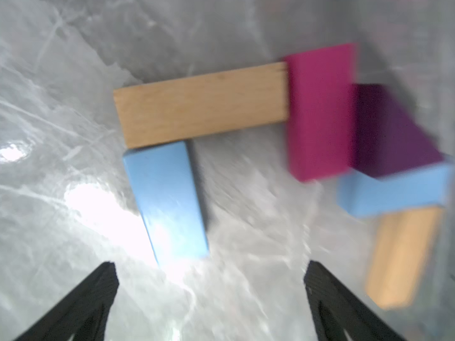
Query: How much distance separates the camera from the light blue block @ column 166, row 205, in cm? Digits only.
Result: 10.6
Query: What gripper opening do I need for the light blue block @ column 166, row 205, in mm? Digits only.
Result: 30
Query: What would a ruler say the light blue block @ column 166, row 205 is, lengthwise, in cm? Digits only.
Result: 6.2
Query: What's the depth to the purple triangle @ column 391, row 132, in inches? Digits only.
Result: 3.9
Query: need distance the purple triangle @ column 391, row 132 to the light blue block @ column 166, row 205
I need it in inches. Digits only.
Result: 4.4
